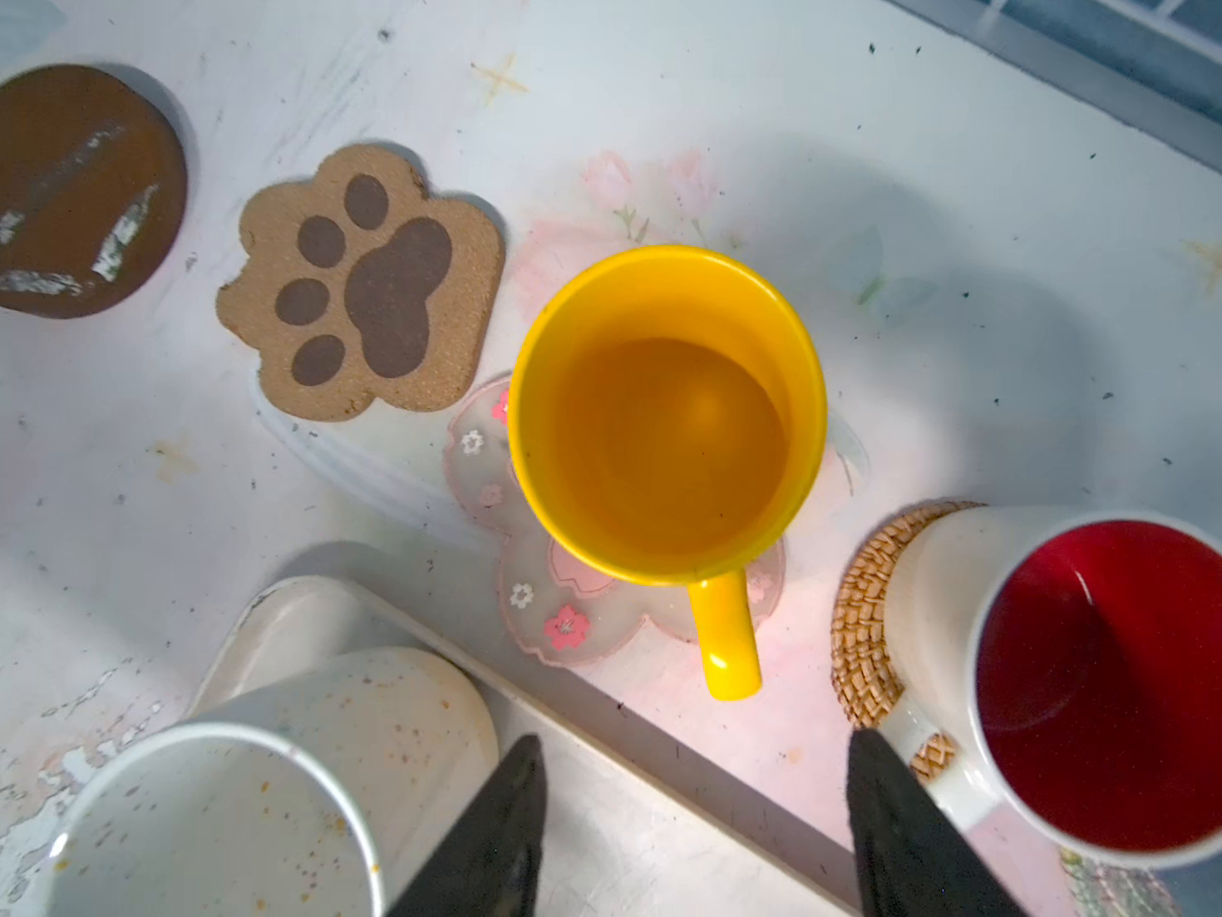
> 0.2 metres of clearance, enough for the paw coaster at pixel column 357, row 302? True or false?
True.
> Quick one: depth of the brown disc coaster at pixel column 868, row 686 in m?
Around 0.228 metres.
